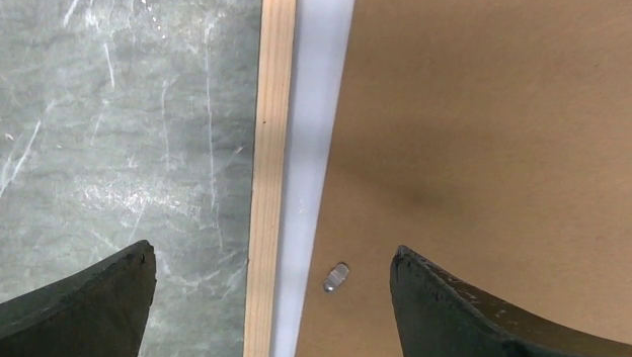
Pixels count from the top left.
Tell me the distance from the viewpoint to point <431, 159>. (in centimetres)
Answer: 19.6 cm.
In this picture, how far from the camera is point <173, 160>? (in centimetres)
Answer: 22.7 cm.
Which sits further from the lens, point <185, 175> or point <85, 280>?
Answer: Point <185, 175>.
